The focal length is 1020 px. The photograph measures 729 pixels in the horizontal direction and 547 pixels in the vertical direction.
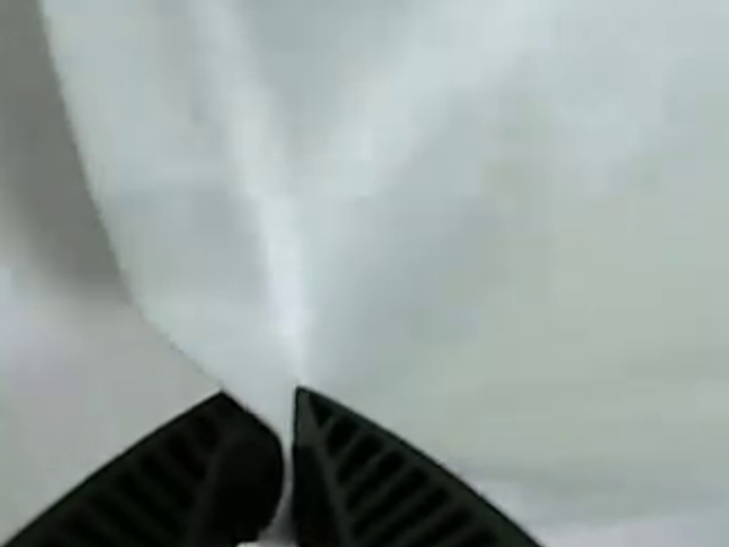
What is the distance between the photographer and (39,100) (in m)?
0.127

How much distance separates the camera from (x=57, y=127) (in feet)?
0.426

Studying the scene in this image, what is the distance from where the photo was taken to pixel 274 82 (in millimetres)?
130

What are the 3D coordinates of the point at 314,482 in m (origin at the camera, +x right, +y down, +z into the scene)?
(-0.006, 0.024, 0.116)

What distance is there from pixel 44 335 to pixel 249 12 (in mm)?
59

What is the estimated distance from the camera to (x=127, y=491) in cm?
10.8

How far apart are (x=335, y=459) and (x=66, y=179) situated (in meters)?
0.053

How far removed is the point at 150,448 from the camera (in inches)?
4.51

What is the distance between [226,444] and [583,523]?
3.96 inches

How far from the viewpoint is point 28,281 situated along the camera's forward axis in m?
0.144

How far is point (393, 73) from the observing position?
13.2cm

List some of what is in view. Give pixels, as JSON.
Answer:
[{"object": "white shirt", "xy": [563, 134]}]

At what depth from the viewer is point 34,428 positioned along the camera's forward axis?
0.533 feet

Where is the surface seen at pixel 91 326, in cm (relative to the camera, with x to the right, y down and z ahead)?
(-4.1, 0.8, 15.1)
